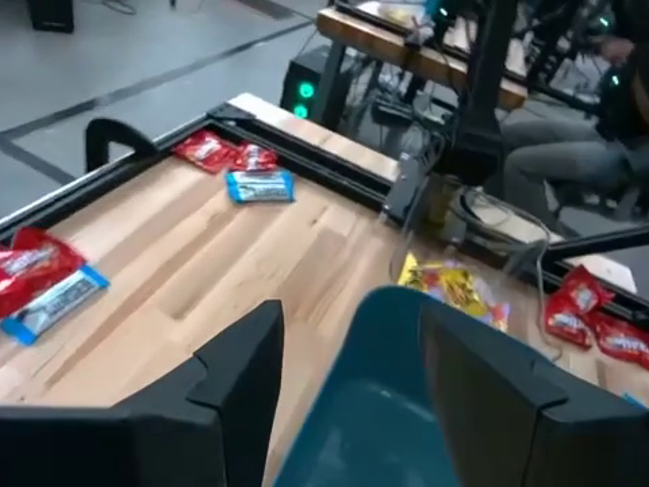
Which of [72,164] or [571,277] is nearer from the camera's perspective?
[571,277]

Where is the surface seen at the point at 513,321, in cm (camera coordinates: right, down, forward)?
(24.2, 10.0, 56.4)

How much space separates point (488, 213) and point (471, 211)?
0.036 metres

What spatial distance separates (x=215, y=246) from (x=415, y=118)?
2.381 meters

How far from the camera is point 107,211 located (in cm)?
50.7

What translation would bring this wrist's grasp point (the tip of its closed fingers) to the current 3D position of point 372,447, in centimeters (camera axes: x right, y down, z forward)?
(3.4, 15.9, 27.3)

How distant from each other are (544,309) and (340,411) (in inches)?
13.65

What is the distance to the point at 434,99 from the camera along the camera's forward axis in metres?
3.098

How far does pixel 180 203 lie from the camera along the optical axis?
1.824 feet

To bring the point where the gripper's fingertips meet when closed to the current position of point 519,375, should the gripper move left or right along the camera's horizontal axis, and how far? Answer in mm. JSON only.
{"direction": "right", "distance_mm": 23}

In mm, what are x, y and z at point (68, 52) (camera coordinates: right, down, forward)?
(-1625, -1214, 2730)

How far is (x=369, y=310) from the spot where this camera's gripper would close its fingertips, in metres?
0.260

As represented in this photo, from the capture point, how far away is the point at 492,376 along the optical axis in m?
0.072

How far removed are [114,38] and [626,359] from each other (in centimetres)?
352.9

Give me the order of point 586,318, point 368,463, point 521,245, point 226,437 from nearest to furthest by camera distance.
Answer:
1. point 226,437
2. point 368,463
3. point 586,318
4. point 521,245

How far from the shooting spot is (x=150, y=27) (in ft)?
11.070

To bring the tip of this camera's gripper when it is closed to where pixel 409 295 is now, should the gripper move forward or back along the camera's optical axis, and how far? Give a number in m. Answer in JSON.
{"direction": "forward", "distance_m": 0.261}

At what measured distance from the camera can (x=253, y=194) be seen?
0.604 meters

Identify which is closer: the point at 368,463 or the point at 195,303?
the point at 368,463

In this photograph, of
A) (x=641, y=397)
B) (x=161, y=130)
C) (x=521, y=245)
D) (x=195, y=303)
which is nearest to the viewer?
(x=195, y=303)

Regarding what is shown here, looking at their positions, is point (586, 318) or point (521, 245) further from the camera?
point (521, 245)

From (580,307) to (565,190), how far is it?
5.461 ft

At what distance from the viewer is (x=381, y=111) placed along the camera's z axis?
8.686 feet

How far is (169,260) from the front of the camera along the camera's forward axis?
0.480 metres

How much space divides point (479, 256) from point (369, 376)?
1.004 feet

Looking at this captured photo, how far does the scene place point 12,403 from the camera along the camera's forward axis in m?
0.328

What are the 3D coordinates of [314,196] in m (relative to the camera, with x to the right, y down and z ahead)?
(-0.016, -0.070, 0.657)
